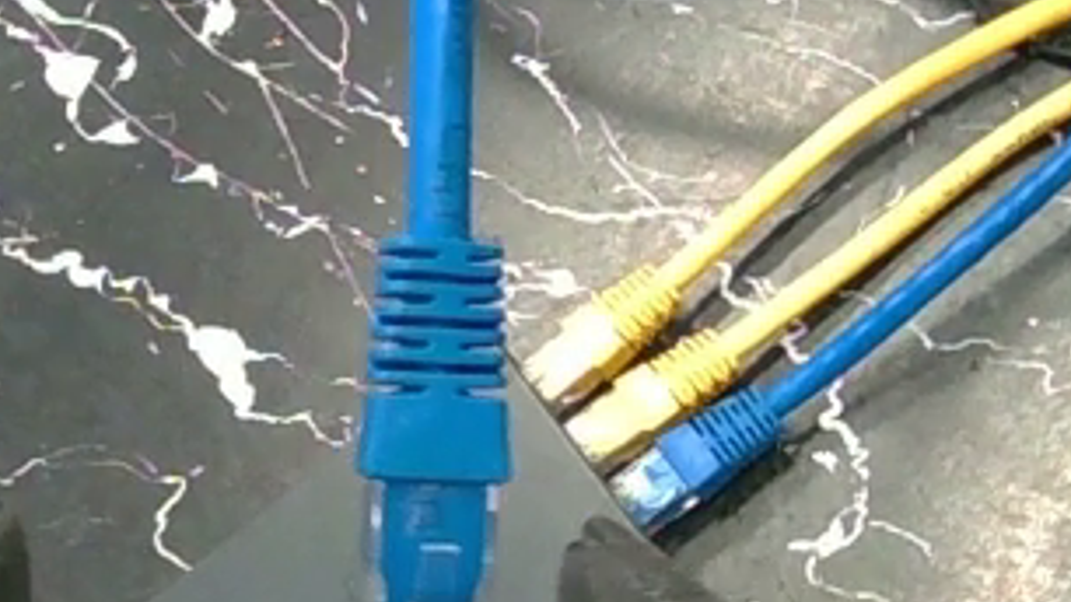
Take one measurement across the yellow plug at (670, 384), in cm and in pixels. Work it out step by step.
Real span ≈ 3.4 cm
Endpoints: (581, 446), (726, 347)
Span in pixels = √((726 - 581)² + (446 - 347)²) = 176 px
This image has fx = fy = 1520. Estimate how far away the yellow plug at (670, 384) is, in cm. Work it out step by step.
Depth = focal length × real span / span in pixels = 1520 × 3.4 / 176 = 29.4 cm
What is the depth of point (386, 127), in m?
0.367
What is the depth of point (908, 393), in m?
0.289
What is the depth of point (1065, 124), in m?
0.291
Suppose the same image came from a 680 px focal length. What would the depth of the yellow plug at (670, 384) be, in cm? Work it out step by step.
Depth = focal length × real span / span in pixels = 680 × 3.4 / 176 = 13.1 cm
